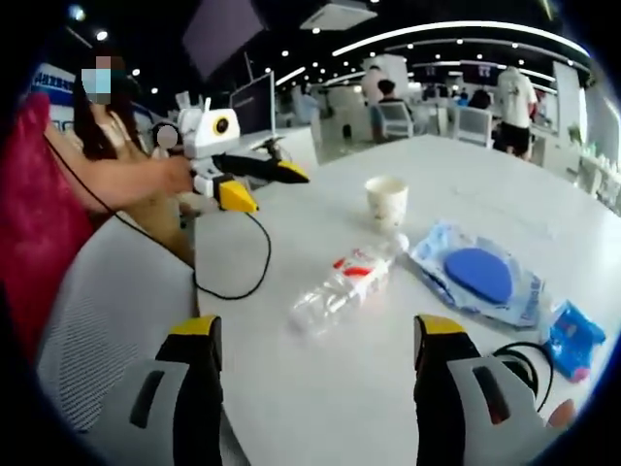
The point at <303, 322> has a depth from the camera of 23 cm.
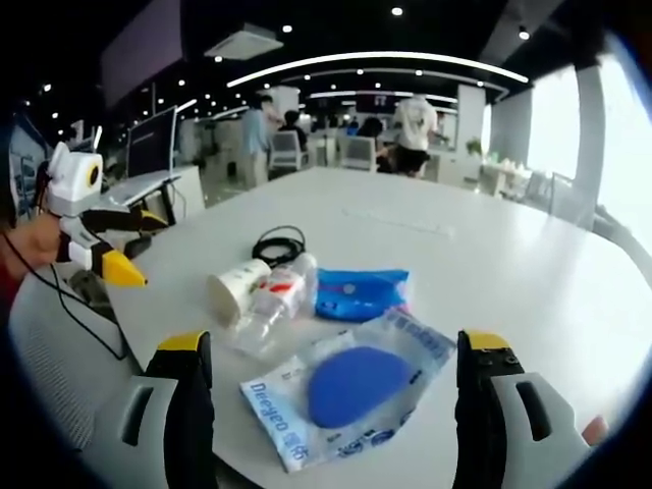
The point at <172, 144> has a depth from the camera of 52 cm.
